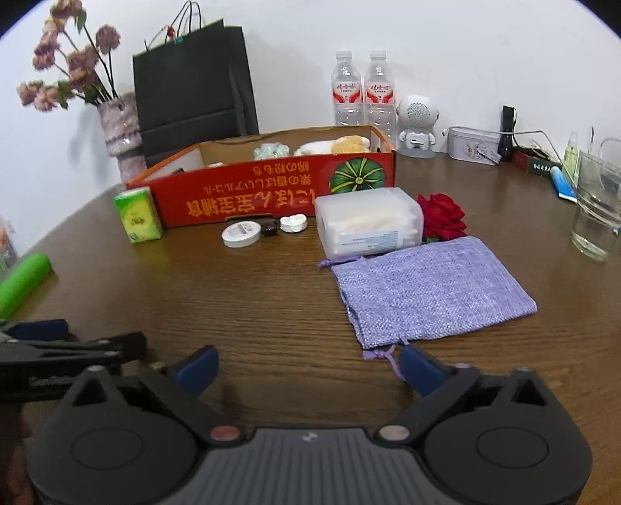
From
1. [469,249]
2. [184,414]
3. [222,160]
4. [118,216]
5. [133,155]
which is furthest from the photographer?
[133,155]

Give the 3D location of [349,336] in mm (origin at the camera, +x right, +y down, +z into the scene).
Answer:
(22, 34, 171)

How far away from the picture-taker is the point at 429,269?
0.645 ft

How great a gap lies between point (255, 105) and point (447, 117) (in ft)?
1.384

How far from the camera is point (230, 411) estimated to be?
135mm

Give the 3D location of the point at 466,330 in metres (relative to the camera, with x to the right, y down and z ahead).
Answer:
(0.094, 0.031, 0.156)

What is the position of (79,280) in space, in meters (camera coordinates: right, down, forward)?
(-0.275, 0.002, 0.258)

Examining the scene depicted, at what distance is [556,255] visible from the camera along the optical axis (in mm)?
215

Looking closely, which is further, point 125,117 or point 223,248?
point 125,117

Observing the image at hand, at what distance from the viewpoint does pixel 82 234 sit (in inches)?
15.12

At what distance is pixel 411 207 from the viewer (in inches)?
8.55

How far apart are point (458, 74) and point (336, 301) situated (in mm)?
587

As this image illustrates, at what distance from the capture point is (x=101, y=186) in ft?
2.332

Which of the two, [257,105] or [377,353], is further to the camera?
[257,105]

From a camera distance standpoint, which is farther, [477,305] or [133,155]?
[133,155]

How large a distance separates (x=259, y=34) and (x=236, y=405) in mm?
666

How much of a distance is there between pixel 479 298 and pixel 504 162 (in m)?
0.527

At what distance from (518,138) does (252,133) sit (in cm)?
60.8

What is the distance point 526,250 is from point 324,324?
0.706 feet

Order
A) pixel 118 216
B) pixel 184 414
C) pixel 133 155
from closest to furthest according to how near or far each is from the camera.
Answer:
1. pixel 184 414
2. pixel 118 216
3. pixel 133 155

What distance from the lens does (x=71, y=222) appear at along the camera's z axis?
0.464 metres

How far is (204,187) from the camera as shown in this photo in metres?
0.288

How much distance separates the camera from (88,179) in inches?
27.49
